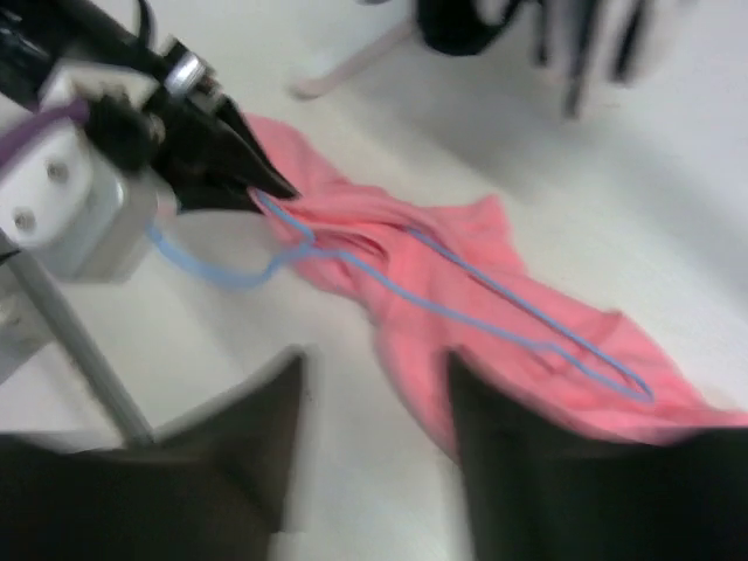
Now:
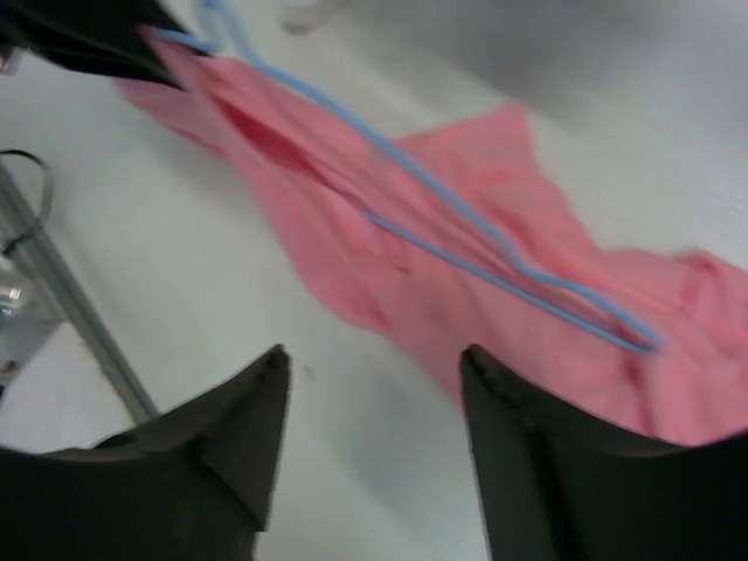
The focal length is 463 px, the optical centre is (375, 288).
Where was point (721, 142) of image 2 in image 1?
[632, 224]
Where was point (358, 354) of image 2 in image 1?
[348, 379]
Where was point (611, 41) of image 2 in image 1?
[555, 141]
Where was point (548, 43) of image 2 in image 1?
[508, 136]
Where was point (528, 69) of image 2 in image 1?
[493, 154]
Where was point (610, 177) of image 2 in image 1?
[555, 243]
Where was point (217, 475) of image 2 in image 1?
on the gripper
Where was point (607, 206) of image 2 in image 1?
[552, 266]
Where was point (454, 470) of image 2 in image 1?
[431, 478]
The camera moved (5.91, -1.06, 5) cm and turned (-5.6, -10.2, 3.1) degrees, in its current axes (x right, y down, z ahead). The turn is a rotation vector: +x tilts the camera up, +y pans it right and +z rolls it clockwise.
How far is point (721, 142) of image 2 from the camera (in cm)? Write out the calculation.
Same point in image 1: (632, 224)
Lens distortion: too large to triangulate
Depth ≈ 27.3 cm
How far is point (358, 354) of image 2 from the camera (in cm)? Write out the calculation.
Same point in image 1: (348, 379)
Lens distortion: small
With the camera's turn undone = (348, 379) rotated by (5.6, 10.2, -3.1) degrees = (434, 332)
Shift in x = 434 - 358 = 76 px
Pixels from centre = 434 - 375 = 59 px
Depth = (focal length · move right - pixels from centre · move ahead) / shift = (463 · 5.91 - 59 · 5) / 76 = (2736.33 - 295) / 76 = 2441.33 / 76 = 32.1 cm
